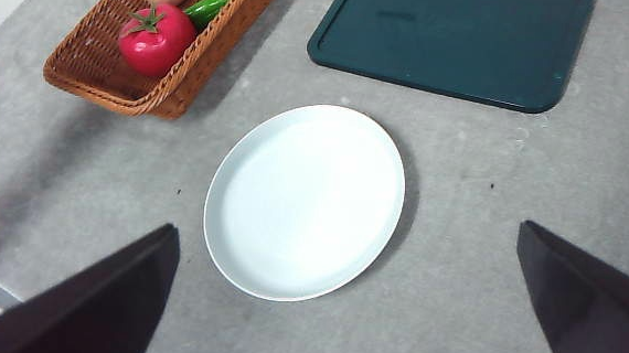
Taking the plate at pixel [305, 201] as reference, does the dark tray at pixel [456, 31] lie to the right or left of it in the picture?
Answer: right
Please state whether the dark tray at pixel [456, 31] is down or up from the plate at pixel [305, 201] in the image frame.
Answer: up
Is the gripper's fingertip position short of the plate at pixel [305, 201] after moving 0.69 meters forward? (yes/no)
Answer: no
